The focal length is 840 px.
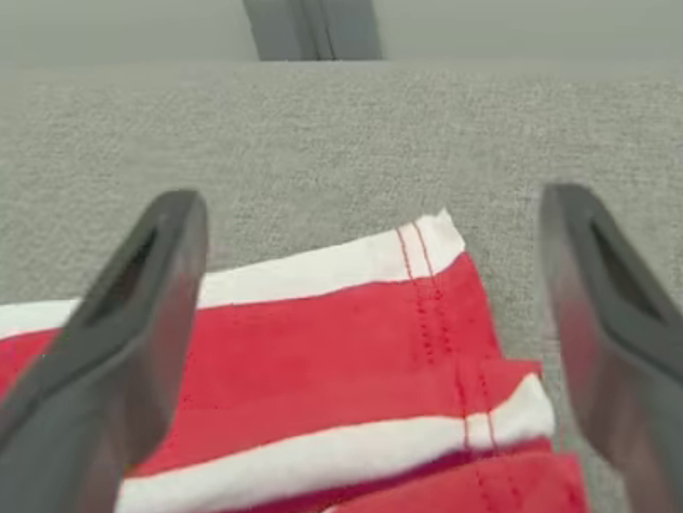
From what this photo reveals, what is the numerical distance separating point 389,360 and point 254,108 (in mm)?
142

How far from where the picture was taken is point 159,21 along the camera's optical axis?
2.336 feet

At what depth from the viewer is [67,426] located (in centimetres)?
7.5

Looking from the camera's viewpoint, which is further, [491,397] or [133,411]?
[491,397]

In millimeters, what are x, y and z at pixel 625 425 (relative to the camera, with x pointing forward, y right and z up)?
(83, 27, -16)

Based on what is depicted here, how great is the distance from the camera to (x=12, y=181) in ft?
0.995

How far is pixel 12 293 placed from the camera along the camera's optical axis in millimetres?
256

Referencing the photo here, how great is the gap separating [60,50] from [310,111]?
0.536m

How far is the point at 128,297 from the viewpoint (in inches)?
3.54

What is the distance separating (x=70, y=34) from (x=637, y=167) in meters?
0.618

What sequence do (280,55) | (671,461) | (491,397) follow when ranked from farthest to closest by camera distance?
1. (280,55)
2. (491,397)
3. (671,461)

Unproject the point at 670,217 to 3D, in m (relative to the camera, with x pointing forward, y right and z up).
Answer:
(0.235, 0.092, 0.011)

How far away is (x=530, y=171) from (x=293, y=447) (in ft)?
0.419

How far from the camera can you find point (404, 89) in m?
0.311

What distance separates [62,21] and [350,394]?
652 mm

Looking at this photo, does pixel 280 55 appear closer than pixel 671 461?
No

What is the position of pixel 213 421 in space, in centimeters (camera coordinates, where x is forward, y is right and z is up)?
(19.2, -2.8, -3.6)

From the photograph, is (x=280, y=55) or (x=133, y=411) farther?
(x=280, y=55)

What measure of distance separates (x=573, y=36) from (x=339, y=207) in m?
0.444

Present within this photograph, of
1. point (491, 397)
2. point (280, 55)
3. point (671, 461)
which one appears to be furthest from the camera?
point (280, 55)

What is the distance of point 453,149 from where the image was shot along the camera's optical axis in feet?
0.907

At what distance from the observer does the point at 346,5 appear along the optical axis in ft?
2.153

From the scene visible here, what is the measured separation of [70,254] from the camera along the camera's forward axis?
0.265 meters
